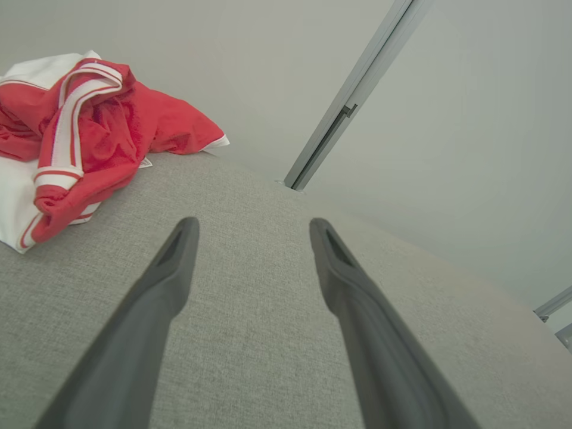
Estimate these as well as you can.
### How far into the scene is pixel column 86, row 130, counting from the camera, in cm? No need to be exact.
24

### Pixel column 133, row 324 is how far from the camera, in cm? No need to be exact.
6

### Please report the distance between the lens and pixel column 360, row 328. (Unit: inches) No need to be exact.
3

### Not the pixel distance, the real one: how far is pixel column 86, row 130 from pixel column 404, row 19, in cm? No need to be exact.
66

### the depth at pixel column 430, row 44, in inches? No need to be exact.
25

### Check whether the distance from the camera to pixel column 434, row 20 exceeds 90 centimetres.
no

